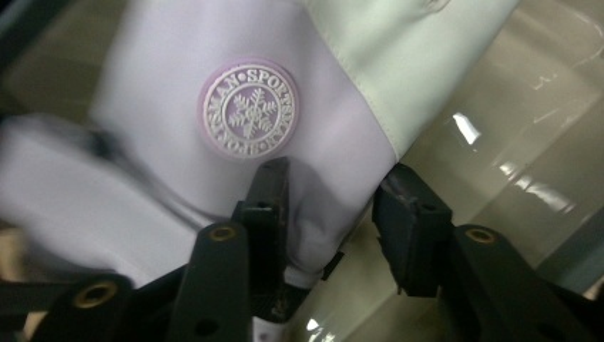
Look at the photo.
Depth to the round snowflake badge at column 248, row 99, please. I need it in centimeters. 8.6
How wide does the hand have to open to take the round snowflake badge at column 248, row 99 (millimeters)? 27
